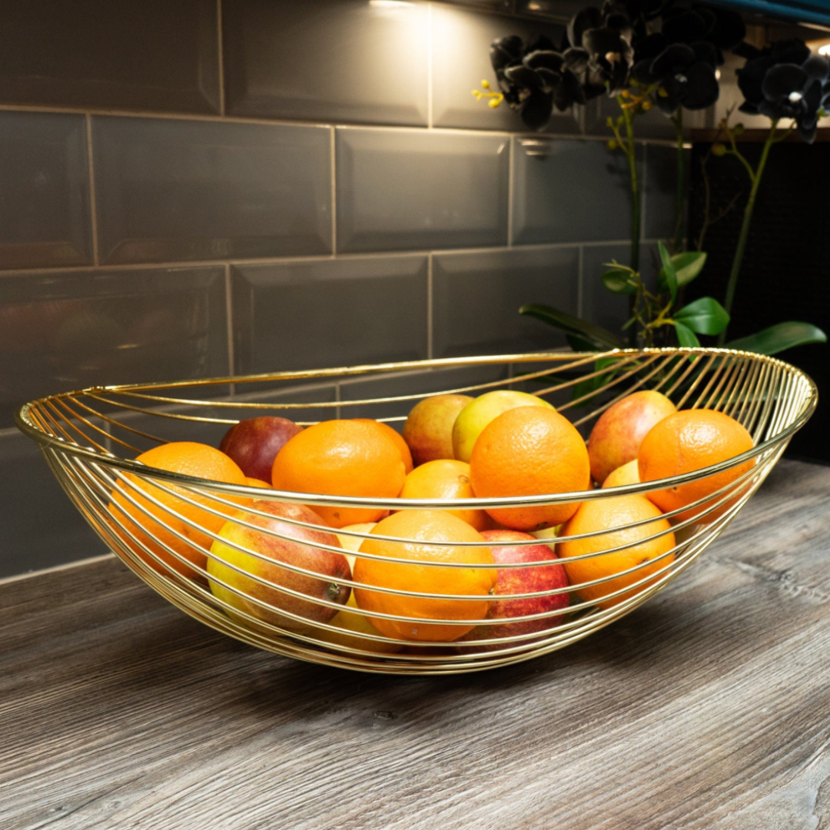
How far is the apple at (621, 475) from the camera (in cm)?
65.2
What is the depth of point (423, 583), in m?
0.487
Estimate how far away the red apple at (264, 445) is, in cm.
68.6
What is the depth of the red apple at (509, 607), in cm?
53.5
